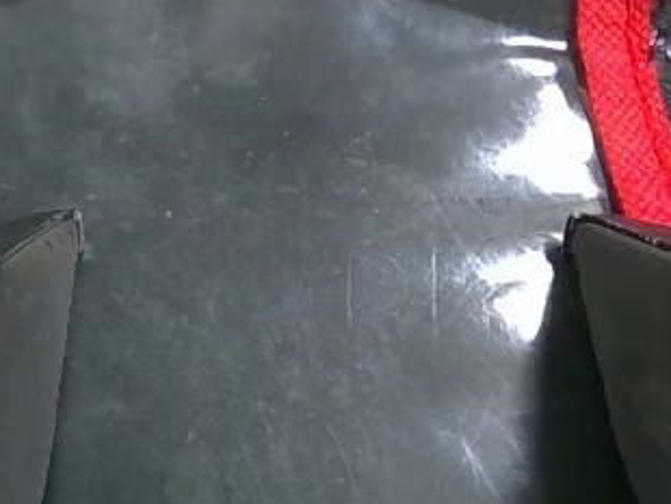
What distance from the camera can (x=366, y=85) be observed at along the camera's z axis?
0.395ft

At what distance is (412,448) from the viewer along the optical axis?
9.8 centimetres

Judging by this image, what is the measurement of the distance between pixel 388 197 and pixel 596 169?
2.8 centimetres

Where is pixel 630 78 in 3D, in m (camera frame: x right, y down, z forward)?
(0.041, -0.025, 0.123)

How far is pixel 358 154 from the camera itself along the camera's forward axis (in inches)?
4.53

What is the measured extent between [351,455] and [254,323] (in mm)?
19

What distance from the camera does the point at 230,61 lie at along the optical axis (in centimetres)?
12.1

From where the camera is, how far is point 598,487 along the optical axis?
97mm

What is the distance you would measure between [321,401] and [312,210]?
2.5cm

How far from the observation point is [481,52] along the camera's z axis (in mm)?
123

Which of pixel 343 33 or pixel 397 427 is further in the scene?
pixel 343 33

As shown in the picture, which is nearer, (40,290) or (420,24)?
(40,290)

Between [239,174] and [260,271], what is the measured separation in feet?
0.05

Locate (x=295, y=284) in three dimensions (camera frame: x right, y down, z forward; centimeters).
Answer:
(-0.5, 0.4, 10.6)

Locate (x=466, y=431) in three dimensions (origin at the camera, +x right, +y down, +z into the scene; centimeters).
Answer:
(1.4, 2.0, 9.9)

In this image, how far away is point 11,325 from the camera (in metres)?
0.08

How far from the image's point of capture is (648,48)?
0.12m

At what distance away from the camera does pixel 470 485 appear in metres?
0.10

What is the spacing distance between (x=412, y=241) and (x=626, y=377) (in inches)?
1.17

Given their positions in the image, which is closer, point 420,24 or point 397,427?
point 397,427

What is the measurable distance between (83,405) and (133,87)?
4.5cm
